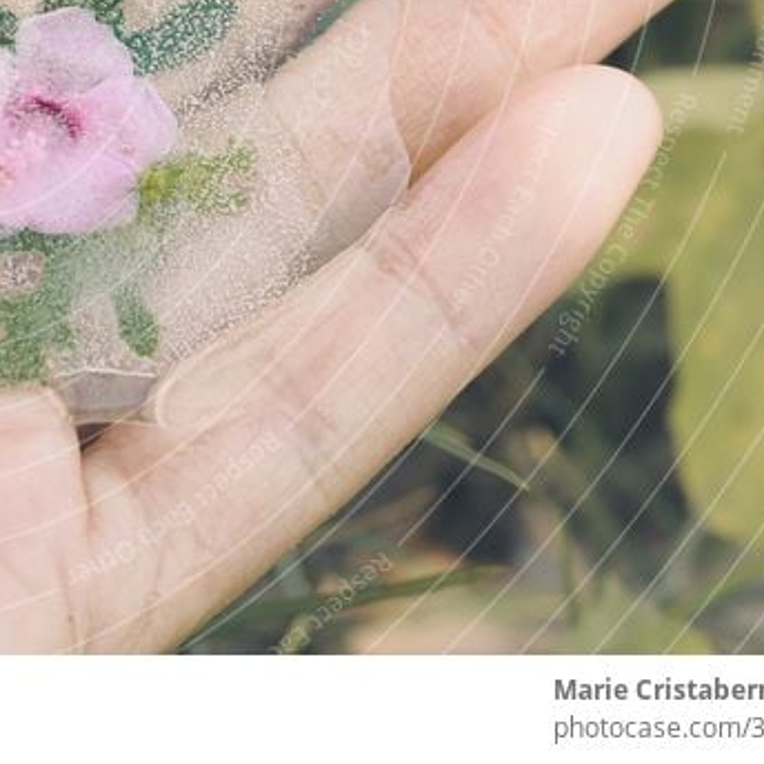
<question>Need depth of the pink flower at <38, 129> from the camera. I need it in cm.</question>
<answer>Roughly 25.4 cm.</answer>
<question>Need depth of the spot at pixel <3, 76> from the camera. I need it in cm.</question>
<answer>Roughly 25.5 cm.</answer>
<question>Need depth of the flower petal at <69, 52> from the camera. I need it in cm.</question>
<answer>Roughly 25.5 cm.</answer>
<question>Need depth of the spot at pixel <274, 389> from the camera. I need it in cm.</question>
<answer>Roughly 25.9 cm.</answer>
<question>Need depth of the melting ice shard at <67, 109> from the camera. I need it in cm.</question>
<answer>Roughly 25.4 cm.</answer>
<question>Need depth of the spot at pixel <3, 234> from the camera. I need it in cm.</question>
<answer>Roughly 25.4 cm.</answer>
